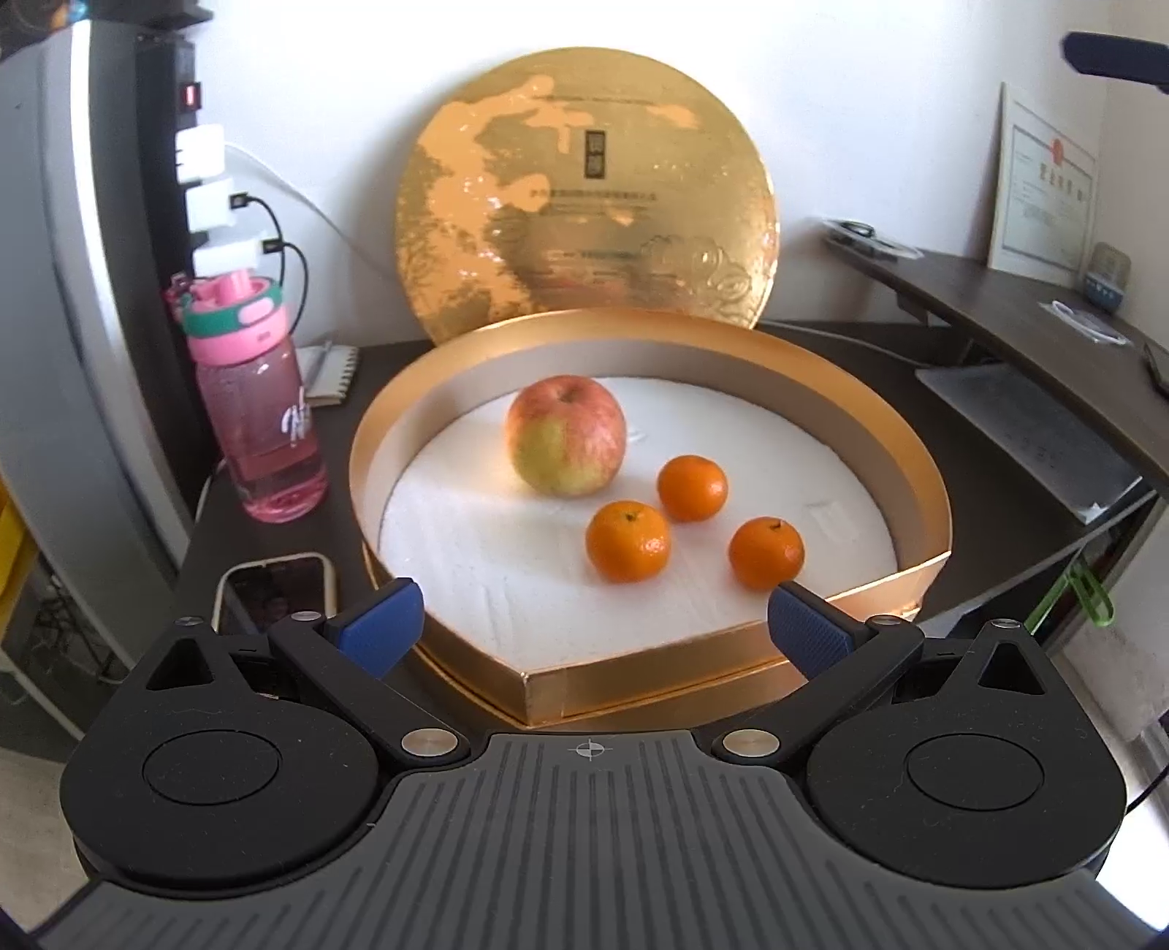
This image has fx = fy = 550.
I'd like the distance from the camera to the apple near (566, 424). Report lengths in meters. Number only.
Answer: 0.327
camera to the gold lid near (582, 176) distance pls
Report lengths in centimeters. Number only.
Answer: 44.4
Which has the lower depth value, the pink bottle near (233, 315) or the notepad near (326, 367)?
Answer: pink bottle
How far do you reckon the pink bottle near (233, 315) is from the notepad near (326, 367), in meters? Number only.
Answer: 0.252
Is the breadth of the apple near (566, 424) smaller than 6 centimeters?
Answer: nope
